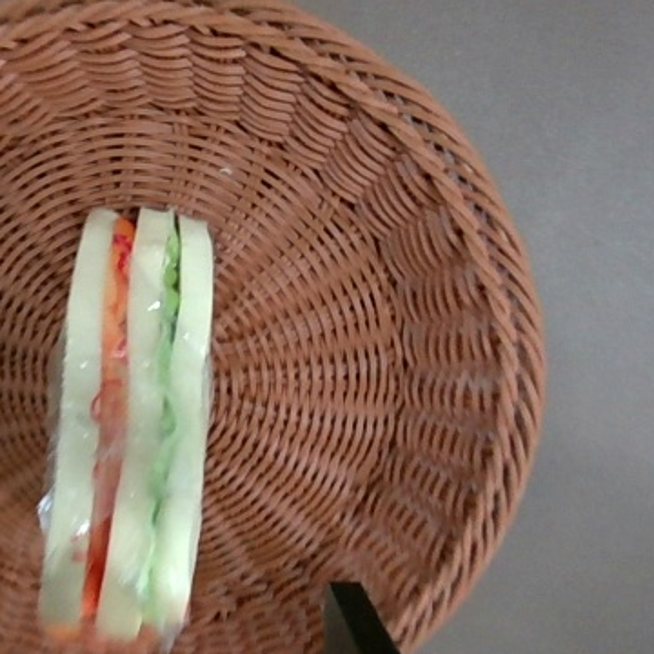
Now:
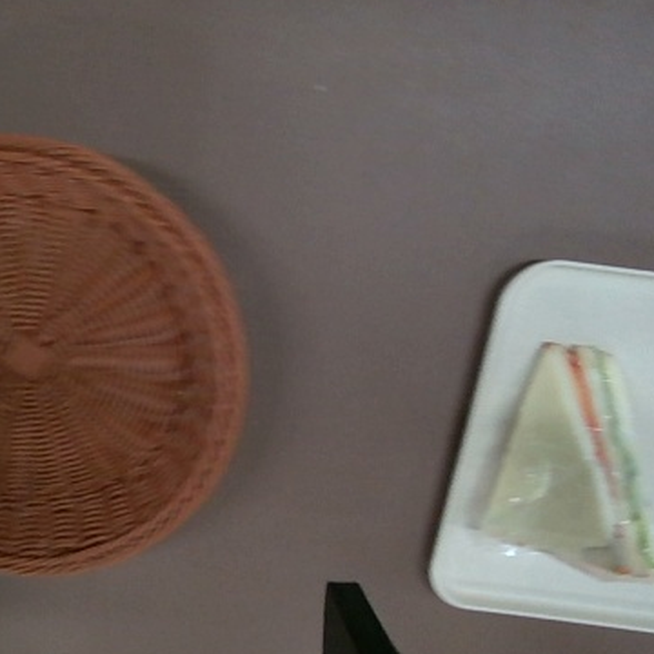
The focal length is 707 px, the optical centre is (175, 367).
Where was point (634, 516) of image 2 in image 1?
out of view
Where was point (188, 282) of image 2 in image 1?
[465, 380]
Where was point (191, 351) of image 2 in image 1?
[396, 474]
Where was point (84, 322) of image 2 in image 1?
[254, 364]
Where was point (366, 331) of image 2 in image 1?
[632, 538]
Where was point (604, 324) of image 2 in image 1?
out of view
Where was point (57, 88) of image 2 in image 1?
out of view
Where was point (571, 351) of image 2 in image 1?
out of view
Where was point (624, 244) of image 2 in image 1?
out of view
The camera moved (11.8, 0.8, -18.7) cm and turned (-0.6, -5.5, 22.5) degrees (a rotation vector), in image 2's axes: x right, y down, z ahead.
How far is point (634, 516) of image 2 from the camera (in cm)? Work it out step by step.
In image 1: out of view, so can't triangulate
Depth: about 50.5 cm
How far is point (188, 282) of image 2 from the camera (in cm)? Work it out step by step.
In image 1: (465, 380)
Lens distortion: small
With the camera's turn undone = (465, 380) rotated by (0.6, 5.5, -22.5) degrees = (527, 243)
Parallax in x = 527 - 188 = 339 px
Pixels from centre = 527 - 175 = 352 px
Depth = (focal length * move right - pixels from centre * move ahead) / parallax = (707 * 11.8 - 352 * (-18.7)) / 339 = (8342.6 - (-6582.4)) / 339 = 14925 / 339 = 44.0 cm
